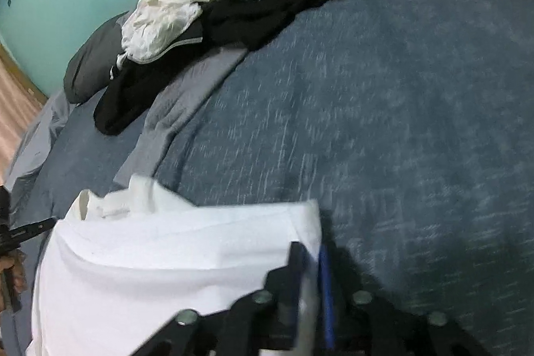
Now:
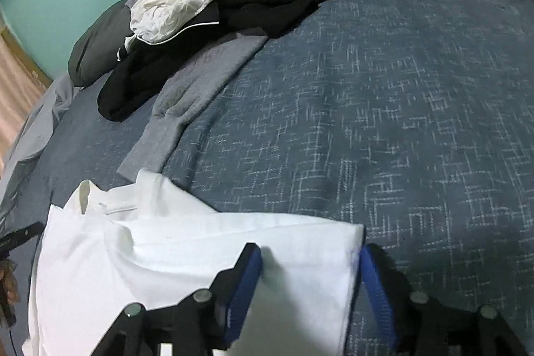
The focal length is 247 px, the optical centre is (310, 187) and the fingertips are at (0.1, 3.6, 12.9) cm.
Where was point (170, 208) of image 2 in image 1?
[159, 207]
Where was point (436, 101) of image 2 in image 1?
[395, 96]
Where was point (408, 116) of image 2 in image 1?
[367, 112]
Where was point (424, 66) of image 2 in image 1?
[387, 65]
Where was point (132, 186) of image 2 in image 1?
[126, 190]
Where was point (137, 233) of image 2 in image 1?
[129, 231]
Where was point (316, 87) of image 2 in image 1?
[286, 93]
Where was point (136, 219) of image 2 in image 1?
[129, 218]
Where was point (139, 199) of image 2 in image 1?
[132, 201]
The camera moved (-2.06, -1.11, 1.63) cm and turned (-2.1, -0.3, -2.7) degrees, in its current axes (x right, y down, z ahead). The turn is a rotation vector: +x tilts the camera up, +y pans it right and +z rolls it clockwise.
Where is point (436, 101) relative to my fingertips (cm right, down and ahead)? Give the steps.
Same point in image 1: (395, 96)
Lens distortion: too large to triangulate
Depth ≈ 14.7 cm
Right of the camera ≈ 8.7 cm
Down from the camera ≈ -5.9 cm
From the fingertips = (right, down, depth) - fingertips = (8.7, -5.9, 14.7) - (0.1, 3.6, 12.9) = (8.6, -9.5, 1.8) cm
Between the fingers? no
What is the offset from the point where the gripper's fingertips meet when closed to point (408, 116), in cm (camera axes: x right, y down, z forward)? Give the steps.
Same point in image 1: (367, 112)
Lens distortion: too large to triangulate
Depth ≈ 14.7 cm
Right of the camera ≈ 6.4 cm
Down from the camera ≈ -4.6 cm
From the fingertips = (right, down, depth) - fingertips = (6.4, -4.6, 14.7) - (0.1, 3.6, 12.9) = (6.3, -8.2, 1.8) cm
Between the fingers? no
